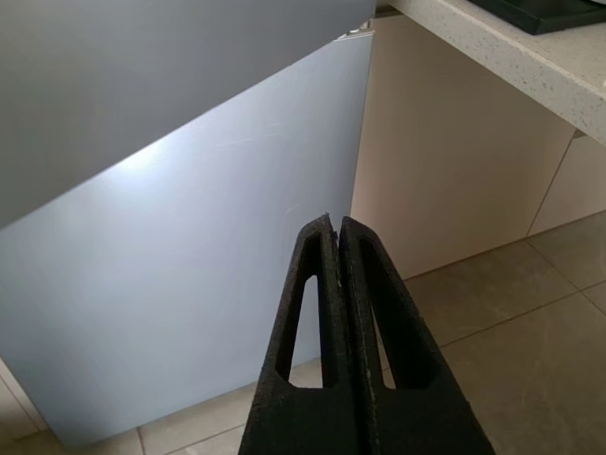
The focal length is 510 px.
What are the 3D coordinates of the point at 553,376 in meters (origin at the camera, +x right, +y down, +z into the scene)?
(0.570, 0.338, 1.169)

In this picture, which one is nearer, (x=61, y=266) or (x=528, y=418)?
(x=61, y=266)

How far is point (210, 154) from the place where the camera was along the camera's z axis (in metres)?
0.703

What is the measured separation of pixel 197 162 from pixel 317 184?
20.6cm

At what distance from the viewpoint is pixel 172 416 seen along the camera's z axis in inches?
42.75

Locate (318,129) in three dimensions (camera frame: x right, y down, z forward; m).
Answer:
(0.023, -0.142, 0.754)

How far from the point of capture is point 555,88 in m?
0.512

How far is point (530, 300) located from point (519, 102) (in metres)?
0.549

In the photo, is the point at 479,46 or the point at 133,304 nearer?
the point at 479,46

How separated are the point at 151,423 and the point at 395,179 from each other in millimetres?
716

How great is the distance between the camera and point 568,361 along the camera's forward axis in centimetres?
119.6

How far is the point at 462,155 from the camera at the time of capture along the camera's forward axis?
41.07 inches

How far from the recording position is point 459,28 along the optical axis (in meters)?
0.610

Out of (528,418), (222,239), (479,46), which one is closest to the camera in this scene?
(479,46)

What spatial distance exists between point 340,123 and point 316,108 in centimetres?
5.2

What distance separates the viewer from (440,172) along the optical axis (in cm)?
104.7

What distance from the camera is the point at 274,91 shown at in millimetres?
682

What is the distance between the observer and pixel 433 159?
1013 mm

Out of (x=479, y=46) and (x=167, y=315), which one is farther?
(x=167, y=315)

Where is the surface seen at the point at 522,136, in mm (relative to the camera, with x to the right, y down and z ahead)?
(453, -188, 1083)

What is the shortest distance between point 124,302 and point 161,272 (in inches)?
3.08

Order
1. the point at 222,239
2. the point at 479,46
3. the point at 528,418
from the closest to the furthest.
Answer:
the point at 479,46 → the point at 222,239 → the point at 528,418

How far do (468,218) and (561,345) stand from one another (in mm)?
384
